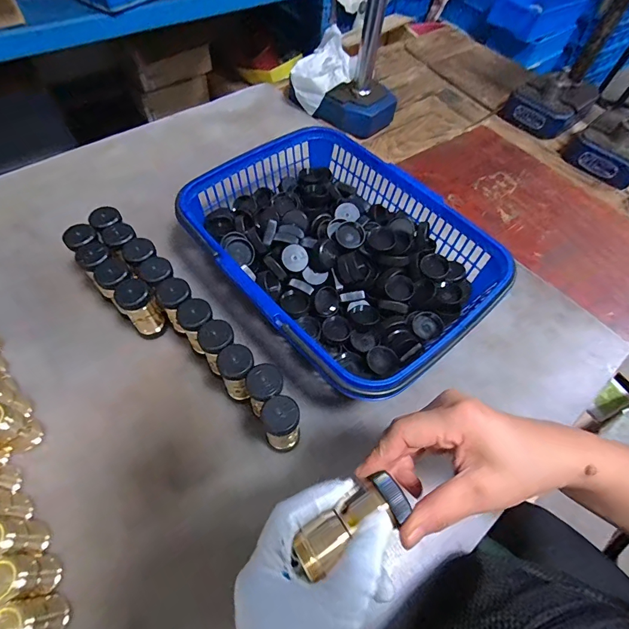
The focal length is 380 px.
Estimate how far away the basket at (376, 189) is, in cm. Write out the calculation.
Edges: (244, 151), (443, 356)
Actual size: about 35.6 cm
Size in pixels = sqrt((443 - 244)^2 + (356 - 151)^2) = 286 px
Distance = focal length * actual size / size in pixels = 380 * 35.6 / 286 = 47.3 cm
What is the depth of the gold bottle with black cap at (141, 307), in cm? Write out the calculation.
Edges: (121, 282), (160, 335)
Actual size: about 7.4 cm
Size in pixels = sqrt((160 - 121)^2 + (335 - 282)^2) = 66 px
Distance = focal length * actual size / size in pixels = 380 * 7.4 / 66 = 42.6 cm
